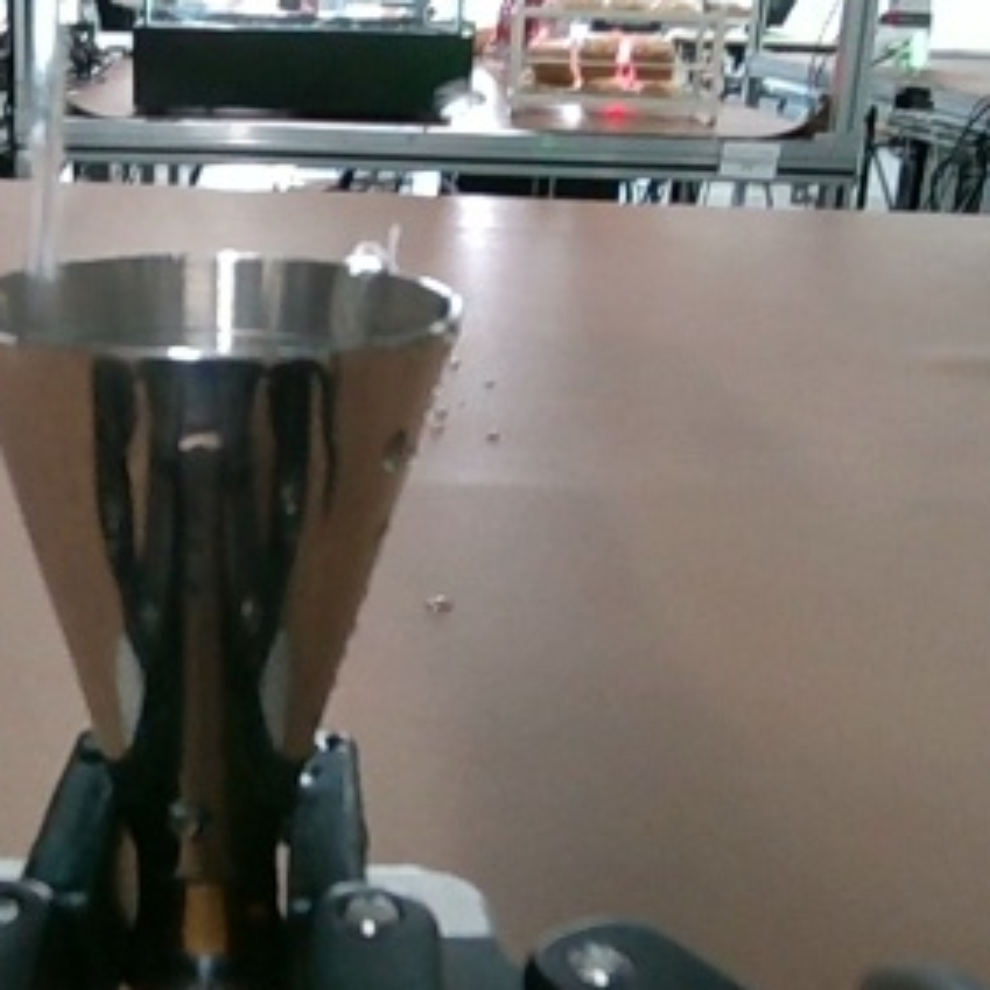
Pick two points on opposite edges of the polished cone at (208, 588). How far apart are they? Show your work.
Actual span ≈ 7.4 cm
Opposite edges: (208, 257), (208, 988)
Span in pixels = 988 - 257 = 731 px
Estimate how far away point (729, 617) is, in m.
0.47
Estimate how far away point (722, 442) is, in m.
0.65
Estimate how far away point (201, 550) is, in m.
0.12
